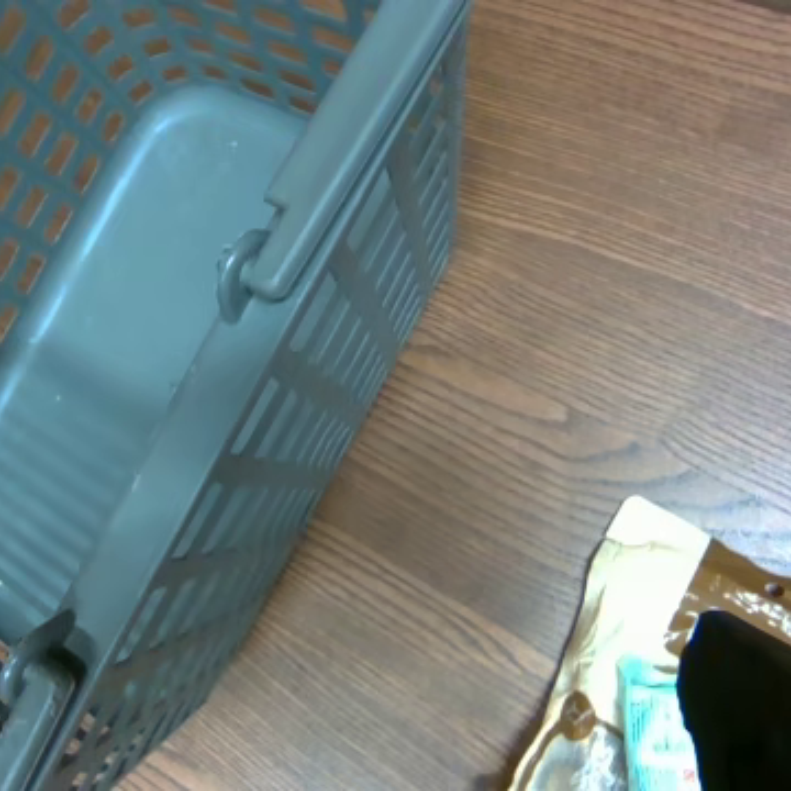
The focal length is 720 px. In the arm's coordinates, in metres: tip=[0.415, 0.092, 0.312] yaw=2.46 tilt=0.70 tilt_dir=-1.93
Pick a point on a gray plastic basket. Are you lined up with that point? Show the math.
Gray plastic basket: pixel (27, 240)
Where the gripper would land if lowered vertically: (456, 570)
Offset right in the picture ≈ -0.247 m
Offset up in the picture ≈ 0.195 m
Picture right, in the arm's axes = (cos(yaw), sin(yaw)) = (cos(2.46), sin(2.46)) = (-0.777, 0.630)
Picture up, in the arm's axes = (-sin(yaw), cos(yaw)) = (-0.630, -0.777)
Move = offset right * picture right + offset up * picture up = -0.247 * (-0.777, 0.630) + 0.195 * (-0.630, -0.777) = (0.069, -0.307) m
New position = tip + move = (0.415, 0.092) + (0.069, -0.307) = (0.484, -0.215) m
Distance to move = sqrt(0.069^2 + (-0.307)^2) = 0.315 m
Lined up (within 0.02 m)? 0.315 >= 0.02, so no
